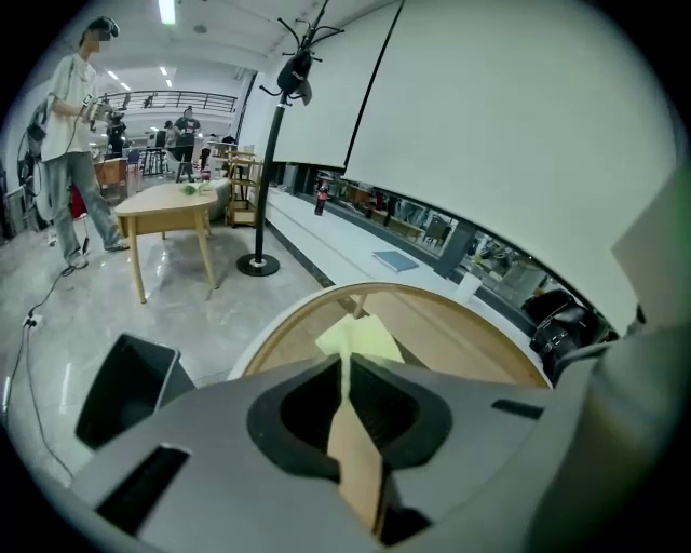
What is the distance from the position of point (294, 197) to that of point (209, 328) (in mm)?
1586

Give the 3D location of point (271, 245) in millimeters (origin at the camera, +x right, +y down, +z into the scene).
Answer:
(-663, -277, 1386)

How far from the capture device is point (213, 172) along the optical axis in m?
2.433

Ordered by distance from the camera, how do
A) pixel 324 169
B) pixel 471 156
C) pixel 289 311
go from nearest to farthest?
pixel 289 311 < pixel 471 156 < pixel 324 169

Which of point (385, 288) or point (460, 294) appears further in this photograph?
point (460, 294)

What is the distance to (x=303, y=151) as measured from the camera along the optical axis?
1323mm

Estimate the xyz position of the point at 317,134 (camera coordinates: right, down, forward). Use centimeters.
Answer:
(-23.6, -123.5, 114.6)

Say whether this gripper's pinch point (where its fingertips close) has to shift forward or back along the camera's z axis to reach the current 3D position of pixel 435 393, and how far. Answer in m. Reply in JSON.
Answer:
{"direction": "back", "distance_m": 0.055}

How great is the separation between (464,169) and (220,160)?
13.066 ft

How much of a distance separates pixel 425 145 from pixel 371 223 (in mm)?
598

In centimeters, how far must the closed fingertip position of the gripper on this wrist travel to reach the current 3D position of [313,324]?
14.6

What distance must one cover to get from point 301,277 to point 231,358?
0.694m

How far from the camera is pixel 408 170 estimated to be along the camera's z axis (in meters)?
0.712

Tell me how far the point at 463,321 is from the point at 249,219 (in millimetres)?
1934

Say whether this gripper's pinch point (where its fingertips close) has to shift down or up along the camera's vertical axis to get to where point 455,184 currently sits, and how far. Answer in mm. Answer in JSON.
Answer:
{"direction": "up", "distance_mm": 456}

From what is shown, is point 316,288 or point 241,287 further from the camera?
point 316,288

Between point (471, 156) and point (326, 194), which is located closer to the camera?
point (471, 156)

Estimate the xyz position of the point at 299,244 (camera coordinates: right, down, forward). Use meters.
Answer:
(-0.350, -0.245, 1.219)

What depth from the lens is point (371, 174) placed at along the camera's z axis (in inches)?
34.41

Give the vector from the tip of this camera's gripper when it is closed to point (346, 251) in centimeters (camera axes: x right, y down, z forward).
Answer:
(-0.3, -18.5, 73.1)

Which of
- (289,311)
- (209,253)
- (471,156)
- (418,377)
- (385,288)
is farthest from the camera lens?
(209,253)

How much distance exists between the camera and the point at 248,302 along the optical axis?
2.515ft

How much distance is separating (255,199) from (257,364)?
233.4cm

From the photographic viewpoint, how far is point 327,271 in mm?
1013

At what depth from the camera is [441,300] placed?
390 millimetres

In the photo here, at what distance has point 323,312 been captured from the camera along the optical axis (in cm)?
26.6

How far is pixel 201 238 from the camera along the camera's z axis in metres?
0.607
